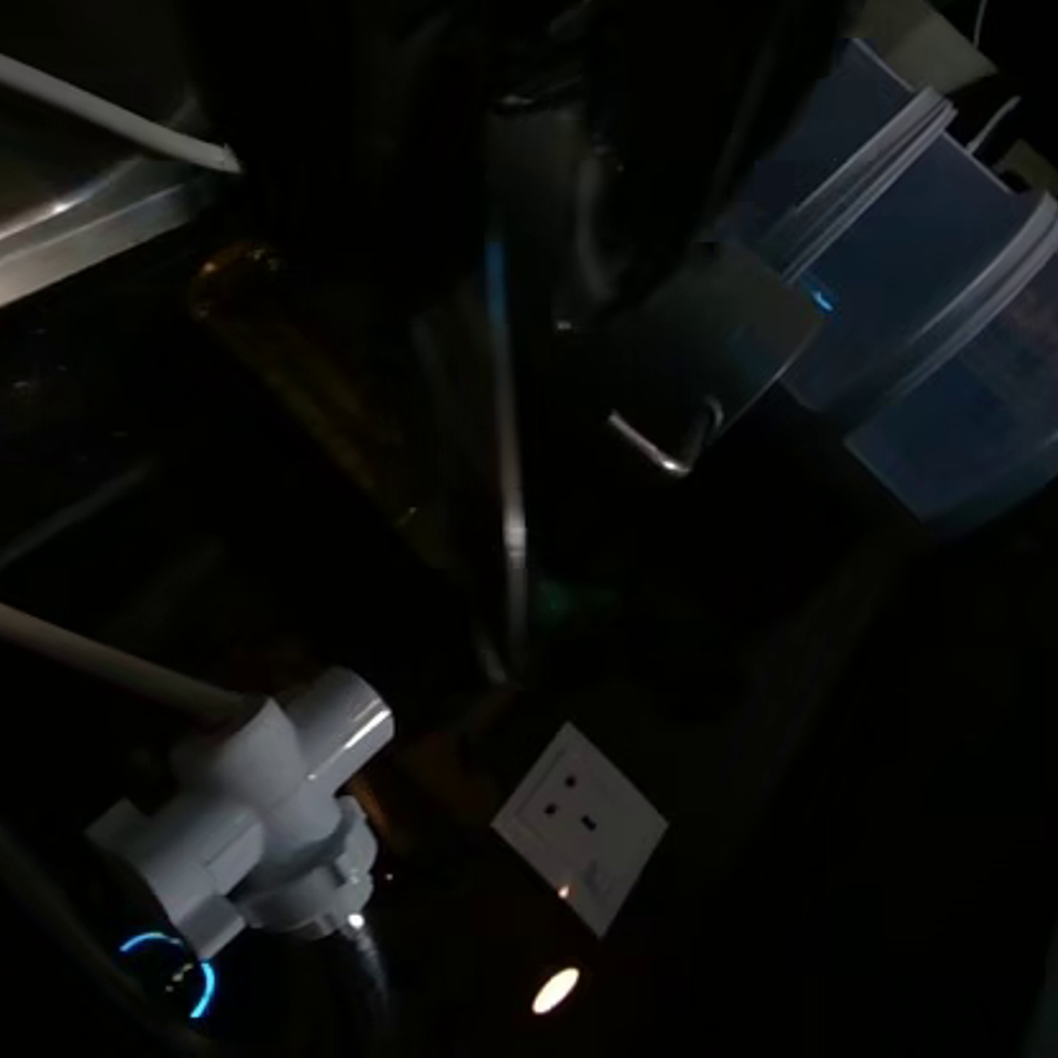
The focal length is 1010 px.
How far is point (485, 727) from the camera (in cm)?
56.7
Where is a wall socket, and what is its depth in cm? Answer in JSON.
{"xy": [577, 817], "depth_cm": 56.1}
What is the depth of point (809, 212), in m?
0.633
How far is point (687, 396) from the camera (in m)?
0.469
